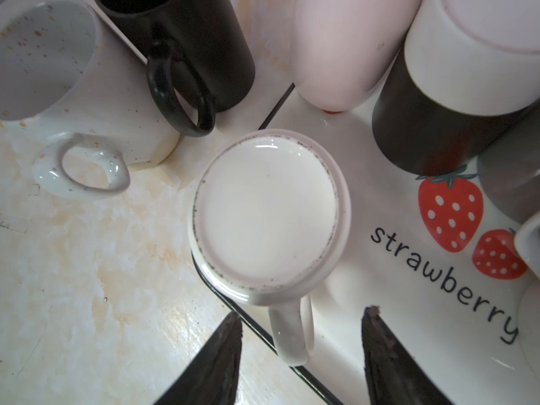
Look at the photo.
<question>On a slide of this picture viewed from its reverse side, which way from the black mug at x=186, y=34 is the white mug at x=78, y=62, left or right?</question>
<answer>right</answer>
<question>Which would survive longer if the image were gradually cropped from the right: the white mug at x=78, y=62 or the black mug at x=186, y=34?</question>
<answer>the white mug</answer>
